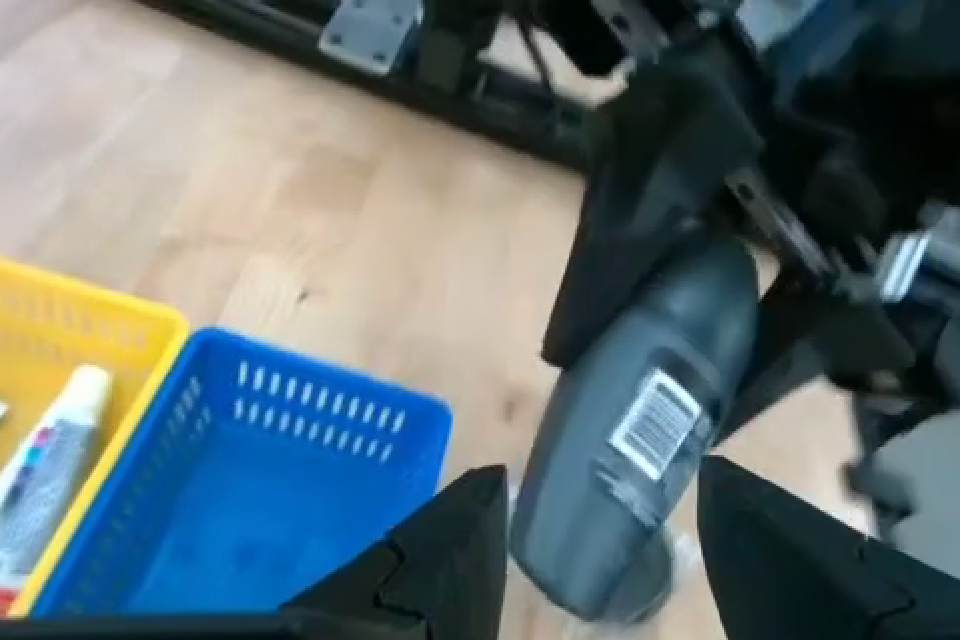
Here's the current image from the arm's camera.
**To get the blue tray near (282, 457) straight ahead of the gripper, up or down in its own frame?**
Down.

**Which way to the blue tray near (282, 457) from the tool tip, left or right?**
Left.

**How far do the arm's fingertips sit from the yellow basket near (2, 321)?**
282 millimetres.

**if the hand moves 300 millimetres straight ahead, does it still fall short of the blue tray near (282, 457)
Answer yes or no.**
No.

